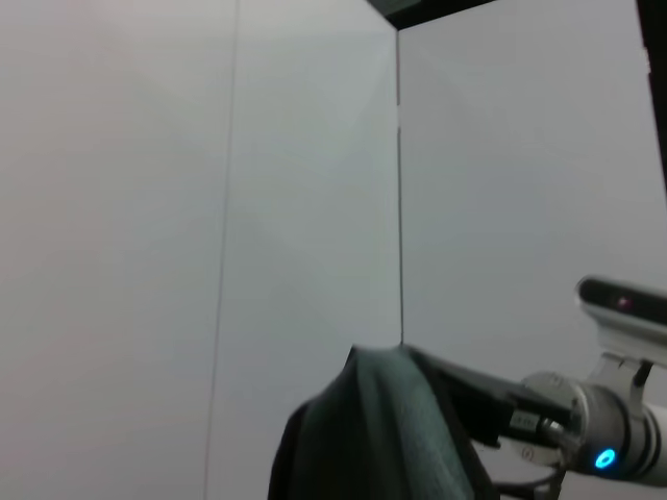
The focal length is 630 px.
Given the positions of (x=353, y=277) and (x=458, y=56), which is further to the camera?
(x=458, y=56)

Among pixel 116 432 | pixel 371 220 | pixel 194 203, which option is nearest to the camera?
pixel 116 432

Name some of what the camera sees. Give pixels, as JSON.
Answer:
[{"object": "grey cloth", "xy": [386, 439]}]

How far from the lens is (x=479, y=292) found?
94.7 cm

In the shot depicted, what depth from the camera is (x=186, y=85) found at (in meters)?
0.700

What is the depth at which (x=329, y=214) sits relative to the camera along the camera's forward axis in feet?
2.912

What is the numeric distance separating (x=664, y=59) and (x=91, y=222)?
2.223m

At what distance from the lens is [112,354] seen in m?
0.568

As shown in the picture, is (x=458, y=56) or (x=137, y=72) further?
(x=458, y=56)

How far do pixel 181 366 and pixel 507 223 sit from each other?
1.782 ft

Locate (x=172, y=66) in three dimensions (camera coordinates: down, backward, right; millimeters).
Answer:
(-201, -688, -166)

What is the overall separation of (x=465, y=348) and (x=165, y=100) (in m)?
0.550

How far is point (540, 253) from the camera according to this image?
91.4 centimetres

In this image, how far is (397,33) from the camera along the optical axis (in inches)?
45.11

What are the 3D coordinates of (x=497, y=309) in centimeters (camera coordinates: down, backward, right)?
(8.3, -92.8, 24.9)

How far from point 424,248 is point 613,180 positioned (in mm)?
286

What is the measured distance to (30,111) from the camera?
1.769 feet

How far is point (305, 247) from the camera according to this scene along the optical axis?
83.0 cm
